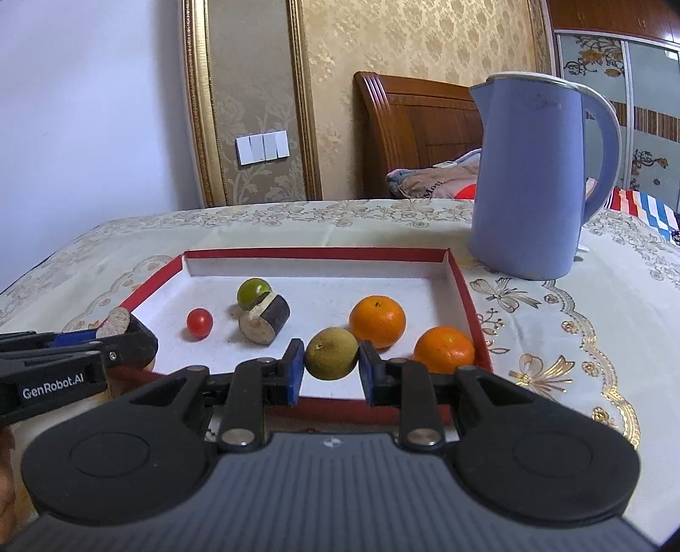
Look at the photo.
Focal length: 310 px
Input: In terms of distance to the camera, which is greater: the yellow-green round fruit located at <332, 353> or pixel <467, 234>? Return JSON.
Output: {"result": "pixel <467, 234>"}
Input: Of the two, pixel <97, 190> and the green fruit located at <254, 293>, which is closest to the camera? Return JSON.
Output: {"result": "green fruit located at <254, 293>"}
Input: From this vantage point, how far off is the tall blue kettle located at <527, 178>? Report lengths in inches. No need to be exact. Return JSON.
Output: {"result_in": 11}
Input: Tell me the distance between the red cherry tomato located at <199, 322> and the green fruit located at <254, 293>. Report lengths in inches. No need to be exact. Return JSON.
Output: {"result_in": 2}
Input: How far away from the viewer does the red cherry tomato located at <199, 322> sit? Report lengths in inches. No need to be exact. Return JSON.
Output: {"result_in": 11}
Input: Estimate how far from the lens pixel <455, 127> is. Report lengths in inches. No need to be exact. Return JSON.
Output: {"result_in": 53}
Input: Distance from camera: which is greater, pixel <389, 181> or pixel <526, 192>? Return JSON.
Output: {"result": "pixel <389, 181>"}
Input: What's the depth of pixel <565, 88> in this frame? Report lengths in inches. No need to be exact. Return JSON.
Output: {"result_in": 9}
